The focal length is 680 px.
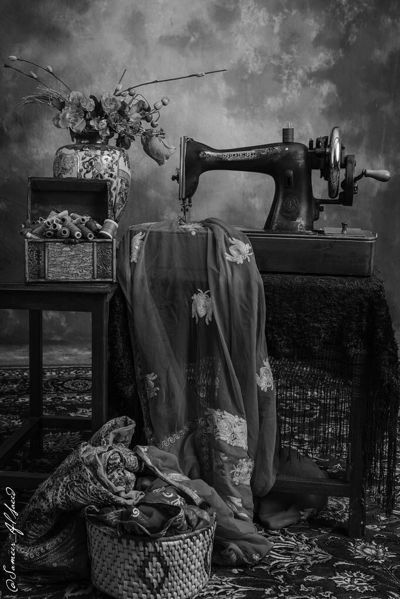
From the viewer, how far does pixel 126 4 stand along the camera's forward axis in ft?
16.1

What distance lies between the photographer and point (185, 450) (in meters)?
2.36

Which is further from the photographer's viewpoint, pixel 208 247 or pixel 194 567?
pixel 208 247

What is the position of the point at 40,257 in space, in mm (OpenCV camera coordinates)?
(-514, -135, 2184)

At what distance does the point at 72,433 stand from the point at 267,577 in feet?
4.85

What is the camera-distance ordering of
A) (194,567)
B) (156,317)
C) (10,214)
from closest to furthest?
1. (194,567)
2. (156,317)
3. (10,214)

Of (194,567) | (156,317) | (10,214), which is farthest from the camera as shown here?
(10,214)

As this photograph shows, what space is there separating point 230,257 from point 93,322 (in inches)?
20.2

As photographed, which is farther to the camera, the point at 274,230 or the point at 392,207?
the point at 392,207

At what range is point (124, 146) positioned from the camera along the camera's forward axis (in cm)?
276

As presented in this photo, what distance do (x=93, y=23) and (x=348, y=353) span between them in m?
3.60

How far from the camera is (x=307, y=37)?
502 cm

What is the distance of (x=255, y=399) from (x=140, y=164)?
3.19 meters

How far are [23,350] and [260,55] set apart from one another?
280 centimetres

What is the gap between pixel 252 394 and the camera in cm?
232

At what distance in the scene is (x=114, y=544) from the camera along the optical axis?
6.32ft

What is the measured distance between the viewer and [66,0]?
15.9 ft

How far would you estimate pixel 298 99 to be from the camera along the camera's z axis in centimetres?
509

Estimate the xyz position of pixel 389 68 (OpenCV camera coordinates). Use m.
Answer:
(1.42, -1.74, 5.10)

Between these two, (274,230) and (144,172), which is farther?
(144,172)

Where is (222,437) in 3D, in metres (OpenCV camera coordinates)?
(0.08, 0.47, 2.30)

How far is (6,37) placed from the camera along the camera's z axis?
4.84 m

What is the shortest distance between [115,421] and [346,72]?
3.79 m
